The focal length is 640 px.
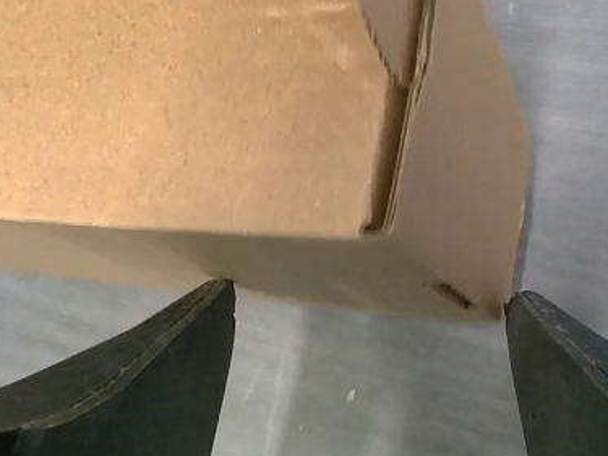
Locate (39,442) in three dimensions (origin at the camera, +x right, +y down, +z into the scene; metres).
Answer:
(-0.028, 0.023, 0.070)

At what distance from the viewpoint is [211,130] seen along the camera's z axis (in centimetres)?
10.0

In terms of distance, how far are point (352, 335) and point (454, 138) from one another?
9.6cm

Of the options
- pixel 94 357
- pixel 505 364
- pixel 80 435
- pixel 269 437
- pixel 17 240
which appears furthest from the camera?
pixel 269 437

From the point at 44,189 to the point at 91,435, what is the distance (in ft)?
0.15

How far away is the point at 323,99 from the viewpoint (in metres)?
0.09

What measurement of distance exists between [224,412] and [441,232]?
12.1cm

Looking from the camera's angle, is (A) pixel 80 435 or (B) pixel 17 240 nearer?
(A) pixel 80 435

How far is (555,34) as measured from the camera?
18.1 cm

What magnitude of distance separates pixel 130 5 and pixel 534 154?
116mm

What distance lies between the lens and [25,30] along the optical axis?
0.13 m

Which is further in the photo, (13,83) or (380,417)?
(380,417)

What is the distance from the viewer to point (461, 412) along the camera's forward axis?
0.570ft

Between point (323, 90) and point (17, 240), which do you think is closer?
point (323, 90)

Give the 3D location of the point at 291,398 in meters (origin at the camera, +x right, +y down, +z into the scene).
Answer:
(-0.004, 0.052, 0.195)

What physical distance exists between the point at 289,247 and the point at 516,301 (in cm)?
6.6

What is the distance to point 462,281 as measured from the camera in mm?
125

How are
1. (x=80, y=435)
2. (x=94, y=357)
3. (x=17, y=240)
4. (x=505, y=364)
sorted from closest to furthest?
(x=80, y=435) < (x=94, y=357) < (x=17, y=240) < (x=505, y=364)

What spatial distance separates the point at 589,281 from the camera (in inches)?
6.53

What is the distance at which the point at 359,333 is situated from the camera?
19.0cm

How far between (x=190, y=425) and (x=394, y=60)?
0.253ft

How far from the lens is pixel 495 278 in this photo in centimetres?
15.3

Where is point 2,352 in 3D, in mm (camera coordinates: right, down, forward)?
(-108, 45, 242)
